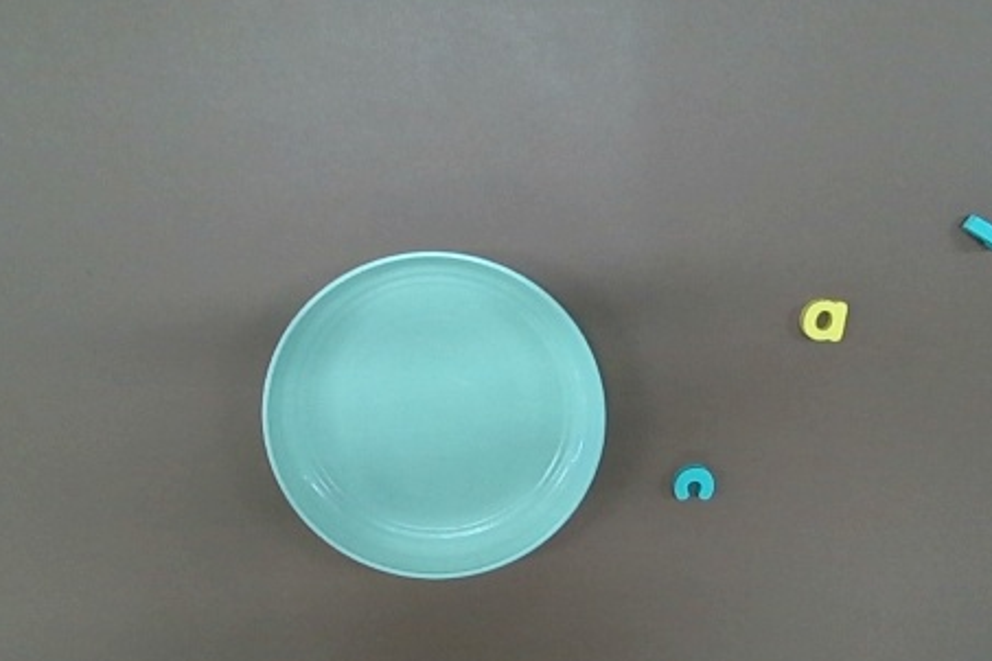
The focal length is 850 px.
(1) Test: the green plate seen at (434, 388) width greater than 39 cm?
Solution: no
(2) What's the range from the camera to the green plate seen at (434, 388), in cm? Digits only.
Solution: 50.6
